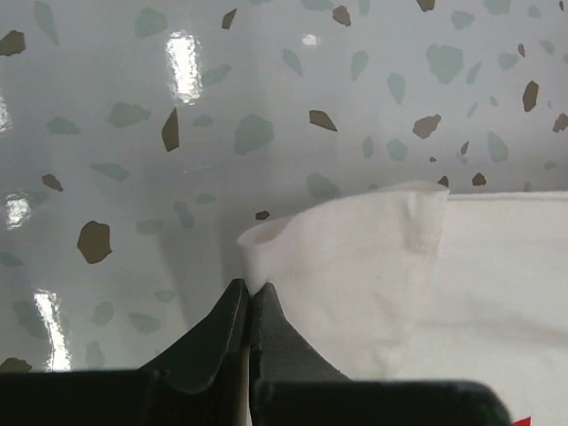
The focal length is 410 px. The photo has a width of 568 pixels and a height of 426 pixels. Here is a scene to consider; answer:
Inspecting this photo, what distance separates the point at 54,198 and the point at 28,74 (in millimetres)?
49

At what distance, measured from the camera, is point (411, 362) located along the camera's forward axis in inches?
9.83

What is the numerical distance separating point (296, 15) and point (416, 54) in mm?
74

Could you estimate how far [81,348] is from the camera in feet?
0.606

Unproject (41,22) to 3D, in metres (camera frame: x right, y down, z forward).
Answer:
(-0.093, -0.073, 0.156)

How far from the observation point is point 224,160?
19.6 cm

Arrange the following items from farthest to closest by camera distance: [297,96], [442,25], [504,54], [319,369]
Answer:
[504,54], [442,25], [297,96], [319,369]

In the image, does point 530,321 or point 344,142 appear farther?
point 530,321

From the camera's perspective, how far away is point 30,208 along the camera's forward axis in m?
0.166

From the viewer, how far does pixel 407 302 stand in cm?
23.8

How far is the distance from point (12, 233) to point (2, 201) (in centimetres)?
1.3

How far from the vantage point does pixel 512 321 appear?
0.270m

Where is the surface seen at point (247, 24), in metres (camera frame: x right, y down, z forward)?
(-0.017, -0.085, 0.188)

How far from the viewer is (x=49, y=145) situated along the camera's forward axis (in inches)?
6.48

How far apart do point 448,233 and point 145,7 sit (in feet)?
0.625

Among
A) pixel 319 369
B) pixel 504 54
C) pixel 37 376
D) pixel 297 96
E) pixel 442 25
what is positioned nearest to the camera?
pixel 37 376

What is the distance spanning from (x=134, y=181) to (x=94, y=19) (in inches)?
2.61

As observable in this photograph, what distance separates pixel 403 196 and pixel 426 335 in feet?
0.312

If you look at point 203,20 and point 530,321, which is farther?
point 530,321

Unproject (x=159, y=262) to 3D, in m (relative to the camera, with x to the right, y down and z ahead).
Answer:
(-0.058, 0.023, 0.192)

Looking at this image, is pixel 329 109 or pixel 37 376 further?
pixel 329 109

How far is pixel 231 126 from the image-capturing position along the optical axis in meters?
0.194

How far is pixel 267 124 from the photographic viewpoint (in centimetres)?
20.1
